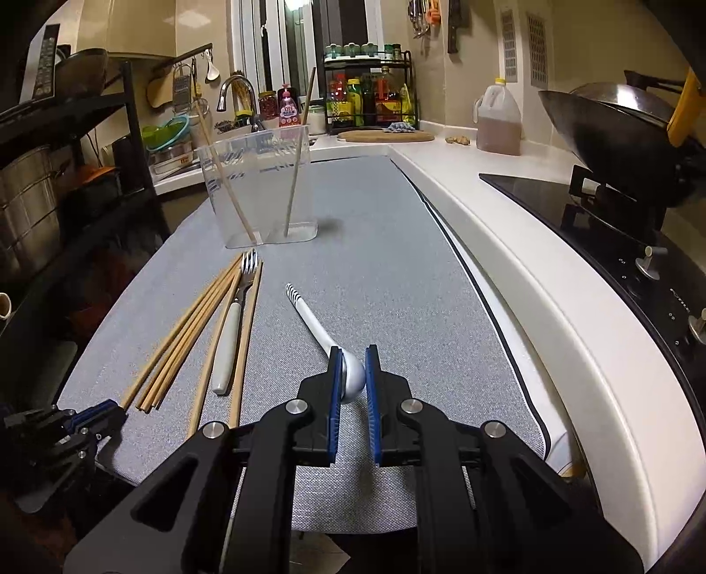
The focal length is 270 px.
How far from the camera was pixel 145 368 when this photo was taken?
19.0 cm

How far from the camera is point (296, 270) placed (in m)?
0.303

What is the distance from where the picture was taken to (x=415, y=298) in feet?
0.819

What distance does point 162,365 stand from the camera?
195mm

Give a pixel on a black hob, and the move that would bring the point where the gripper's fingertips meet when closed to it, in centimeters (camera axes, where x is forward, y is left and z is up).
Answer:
(565,199), offset (19.1, -34.3, 18.2)

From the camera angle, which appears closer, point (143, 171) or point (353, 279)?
point (353, 279)

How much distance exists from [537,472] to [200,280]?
1.173 ft

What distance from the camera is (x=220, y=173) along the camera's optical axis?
300 mm

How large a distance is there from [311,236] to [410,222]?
0.141 meters

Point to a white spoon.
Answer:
(327, 336)

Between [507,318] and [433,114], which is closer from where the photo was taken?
[507,318]

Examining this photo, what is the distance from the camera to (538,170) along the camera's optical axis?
504 mm

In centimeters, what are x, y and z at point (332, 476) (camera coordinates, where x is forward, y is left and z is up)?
(13.1, 1.2, -10.9)

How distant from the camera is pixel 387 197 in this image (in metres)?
0.457

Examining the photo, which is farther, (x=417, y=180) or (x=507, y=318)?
(x=417, y=180)

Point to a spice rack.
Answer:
(371, 93)

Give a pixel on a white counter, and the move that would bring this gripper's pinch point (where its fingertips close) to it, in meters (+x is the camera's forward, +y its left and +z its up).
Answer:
[508, 247], offset (0.081, -0.136, 0.073)

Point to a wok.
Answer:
(618, 128)

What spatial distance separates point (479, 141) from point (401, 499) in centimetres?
87.6

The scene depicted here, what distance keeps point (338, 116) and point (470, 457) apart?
47.79 inches

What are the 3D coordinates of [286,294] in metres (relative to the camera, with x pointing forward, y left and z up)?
(0.270, 0.068, -0.005)

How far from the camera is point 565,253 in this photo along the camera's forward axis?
0.202 metres
